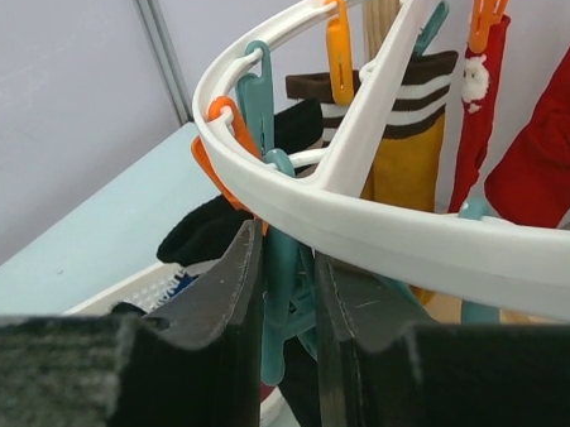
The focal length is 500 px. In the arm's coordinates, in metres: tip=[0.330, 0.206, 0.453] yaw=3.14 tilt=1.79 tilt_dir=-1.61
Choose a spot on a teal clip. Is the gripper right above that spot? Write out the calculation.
Teal clip: at (285, 249)
Where the gripper would land: (291, 233)
Gap right in the image ≈ 0.000 m
Gap up in the image ≈ -0.014 m
Image right, in the arm's axes = (cos(yaw), sin(yaw)) = (cos(3.14), sin(3.14)) = (-1.000, 0.002)
Image up, in the arm's axes = (-sin(yaw), cos(yaw)) = (-0.002, -1.000)
Move = gap right · image right + gap up · image up = 0.000 · (-1.000, 0.002) + (-0.014) · (-0.002, -1.000) = (0.000, 0.014) m
New position = tip + move = (0.330, 0.206) + (0.000, 0.014) = (0.330, 0.220) m
Length of the move = √(0.000² + 0.014²) = 0.014 m
Lined up (within 0.02 m)? 0.014 < 0.02, so yes
